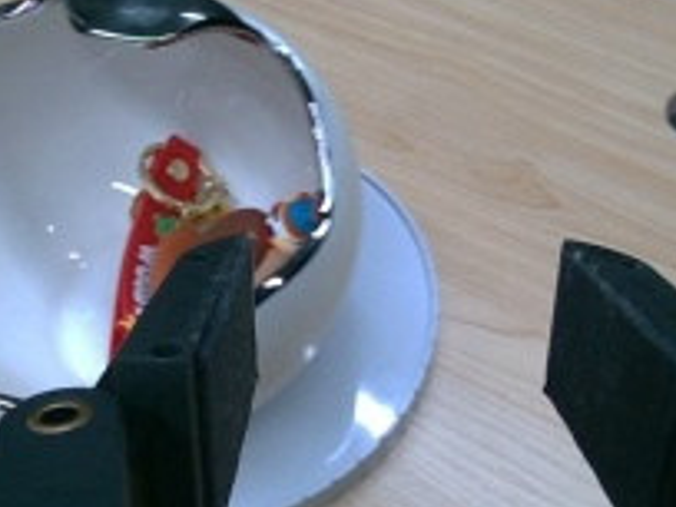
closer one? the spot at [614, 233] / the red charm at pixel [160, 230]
the red charm at pixel [160, 230]
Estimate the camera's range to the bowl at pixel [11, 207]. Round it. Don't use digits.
twenty-four centimetres
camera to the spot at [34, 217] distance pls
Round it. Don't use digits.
twenty-four centimetres
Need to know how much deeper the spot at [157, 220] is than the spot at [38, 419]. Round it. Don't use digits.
seventeen centimetres
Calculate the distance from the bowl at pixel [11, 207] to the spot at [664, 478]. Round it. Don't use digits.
twenty-two centimetres
